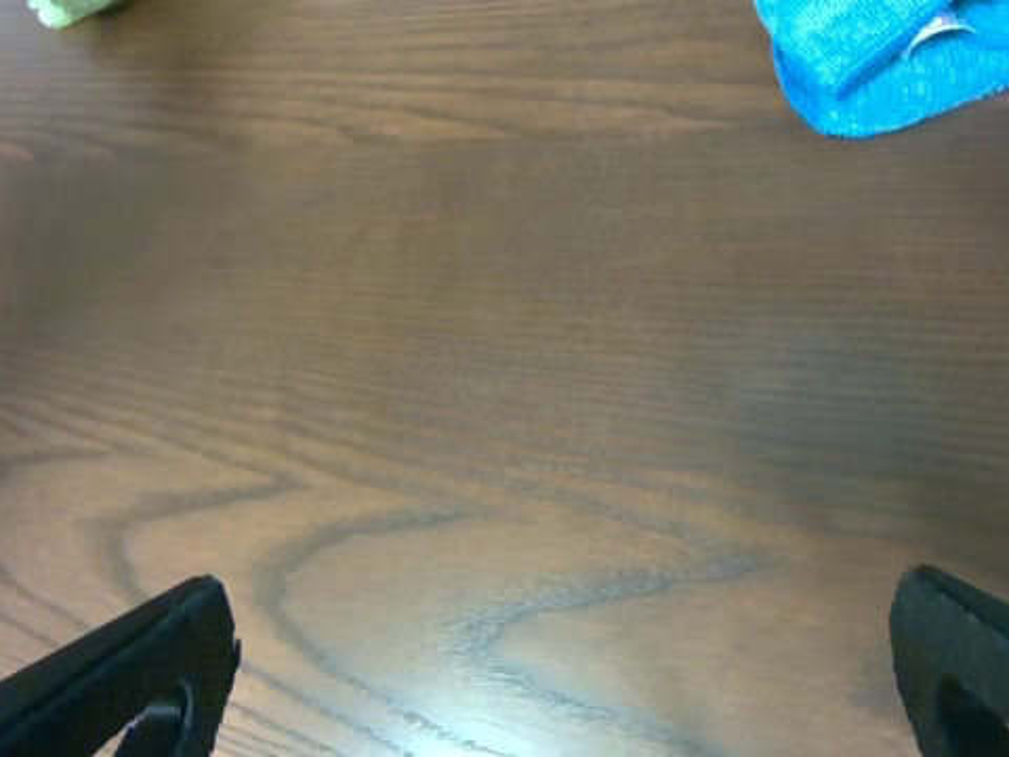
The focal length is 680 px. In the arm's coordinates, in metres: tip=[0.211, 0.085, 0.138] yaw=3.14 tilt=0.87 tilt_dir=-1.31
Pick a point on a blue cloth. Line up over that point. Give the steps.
Blue cloth: pixel (871, 83)
Spot straight below the gripper: (682, 649)
Error right in the image ≈ 0.090 m
Error up in the image ≈ 0.202 m
Image right, in the arm's axes = (cos(yaw), sin(yaw)) = (cos(3.14), sin(3.14)) = (-1.000, 0.002)
Image up, in the arm's axes = (-sin(yaw), cos(yaw)) = (-0.002, -1.000)
Move = error right * image right + error up * image up = 0.090 * (-1.000, 0.002) + 0.202 * (-0.002, -1.000) = (-0.090, -0.202) m
New position = tip + move = (0.211, 0.085) + (-0.090, -0.202) = (0.121, -0.117) m
Length of the move = sqrt((-0.090)^2 + (-0.202)^2) = 0.221 m
Lined up to begin with (within 0.02 m)? 0.221 >= 0.02, so no
